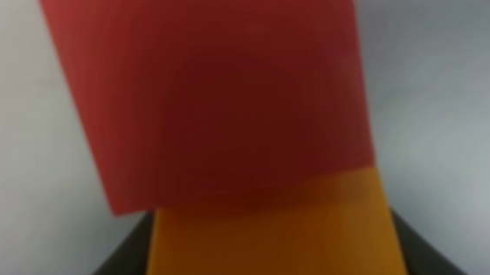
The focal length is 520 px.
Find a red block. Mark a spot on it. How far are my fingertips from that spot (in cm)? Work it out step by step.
Where the fingertips would meet: at (261, 236), depth ≈ 12.0 cm
Red block: at (203, 25), depth ≈ 7.5 cm
Ahead = object depth − fingertip depth = 7.5 − 12.0 = -4.5 cm
Right of the fingertips ≈ -1.0 cm
Down from the fingertips ≈ -4.1 cm
Straight-line distance = √(ahead² + right² + down²) = √((-4.5)² + (-1.0)² + (-4.1)²) = 6.2 cm
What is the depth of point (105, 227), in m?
0.124
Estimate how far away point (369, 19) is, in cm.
10.9
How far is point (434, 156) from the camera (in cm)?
12.0
